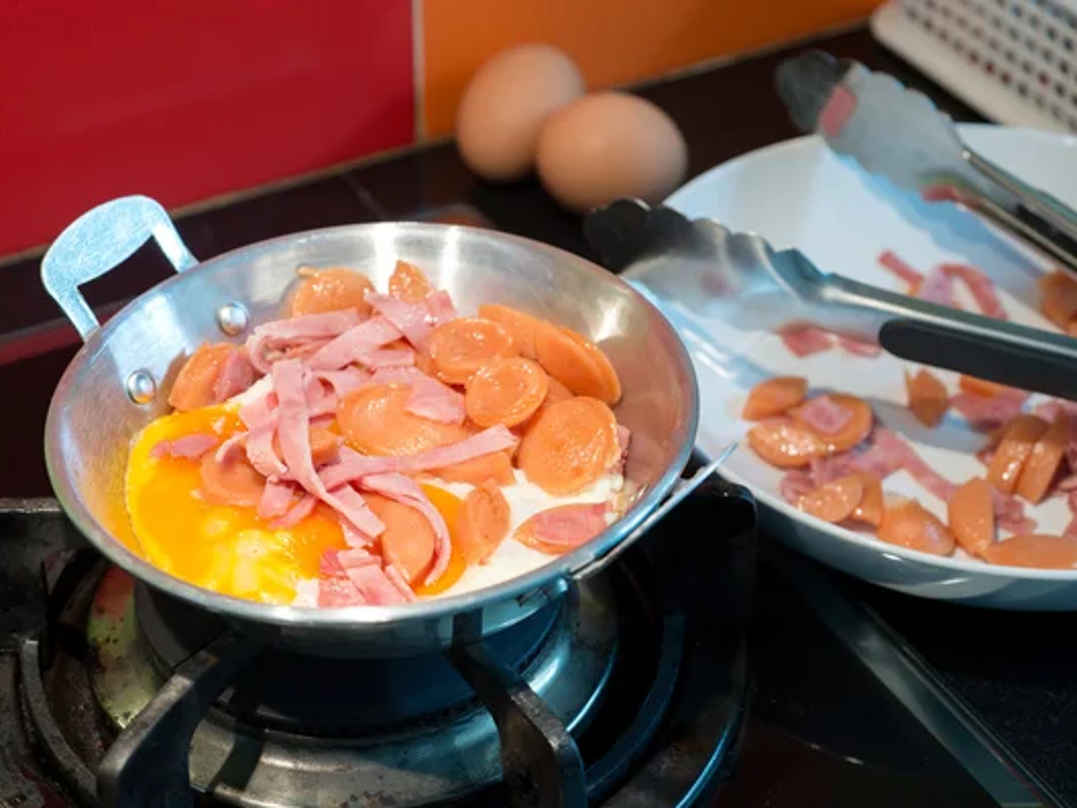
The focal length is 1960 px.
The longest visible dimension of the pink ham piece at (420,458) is 0.050 m.
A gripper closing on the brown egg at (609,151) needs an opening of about 0.050 m.
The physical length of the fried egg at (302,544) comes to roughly 0.119 m.
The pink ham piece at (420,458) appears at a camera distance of 0.496 m.
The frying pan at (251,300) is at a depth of 0.540 m.
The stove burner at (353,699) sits 0.484 m from the camera.
